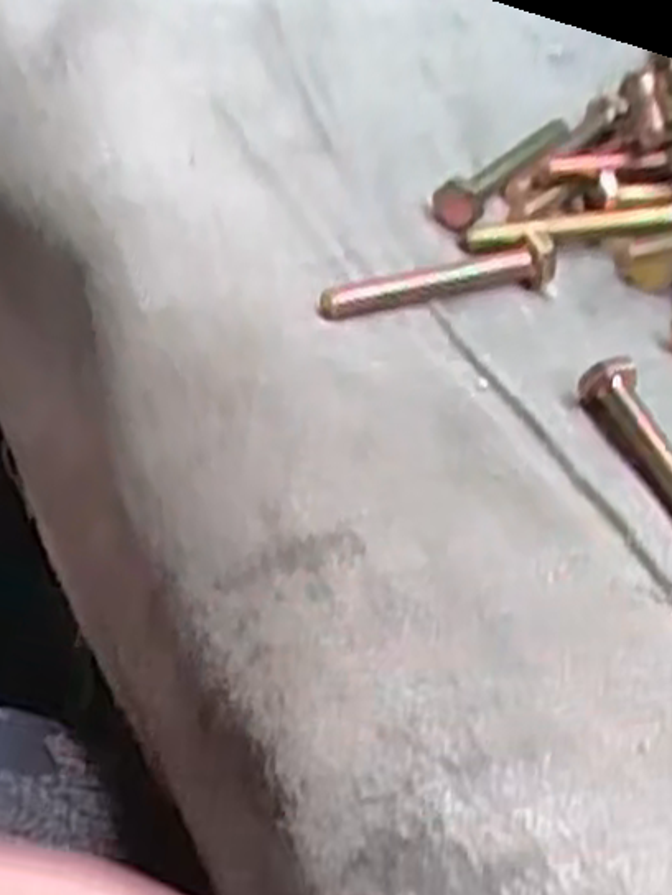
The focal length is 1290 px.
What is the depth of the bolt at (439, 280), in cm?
33.2
